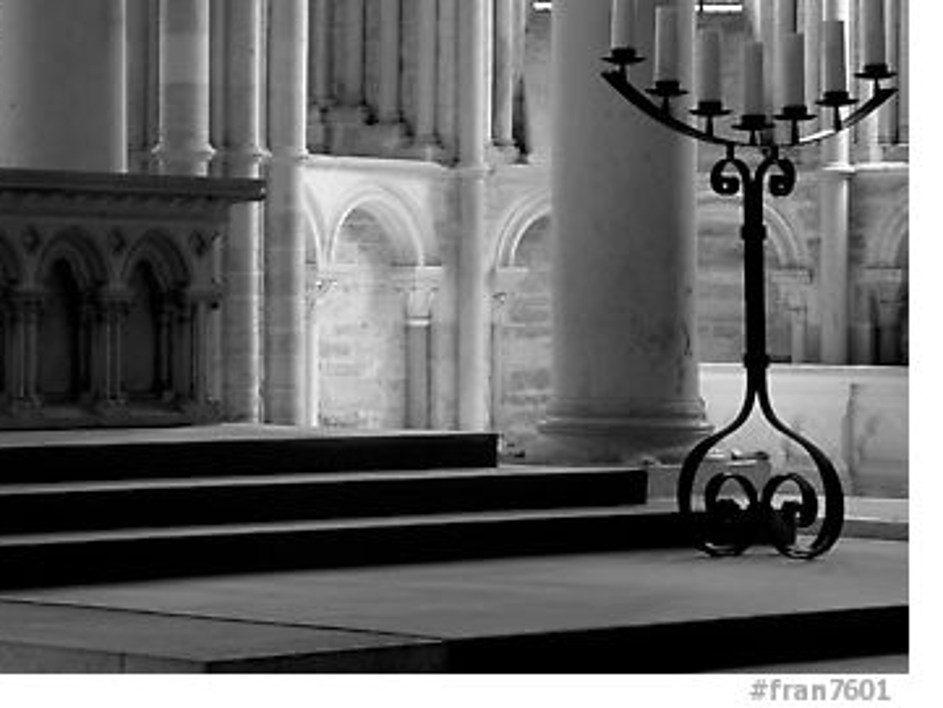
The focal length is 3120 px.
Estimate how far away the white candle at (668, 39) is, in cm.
1014.1
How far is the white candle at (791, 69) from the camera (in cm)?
1012.5
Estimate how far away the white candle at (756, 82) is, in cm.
1013.3
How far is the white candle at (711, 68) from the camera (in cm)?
1005.5
